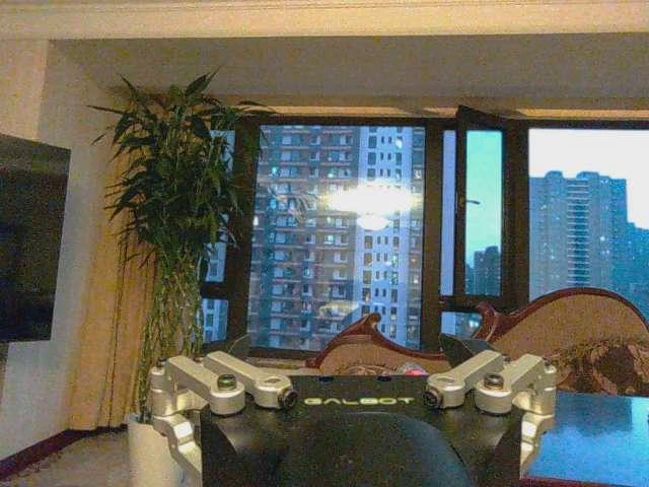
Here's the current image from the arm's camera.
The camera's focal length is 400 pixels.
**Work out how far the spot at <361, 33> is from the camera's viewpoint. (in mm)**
Around 1874 millimetres.

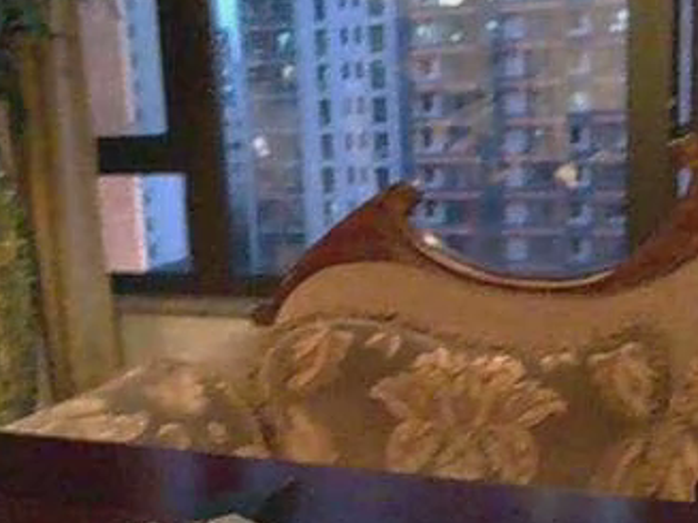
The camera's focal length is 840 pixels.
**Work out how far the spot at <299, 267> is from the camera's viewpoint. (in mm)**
Around 1689 millimetres.

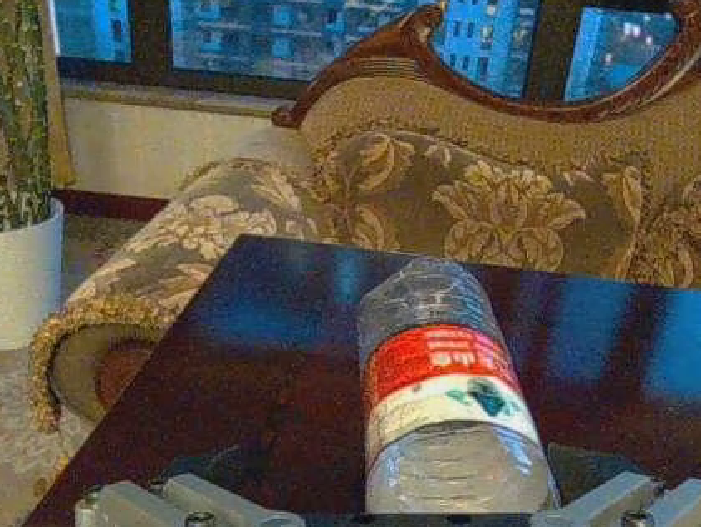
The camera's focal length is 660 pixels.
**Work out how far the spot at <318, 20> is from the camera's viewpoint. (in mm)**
Around 2228 millimetres.

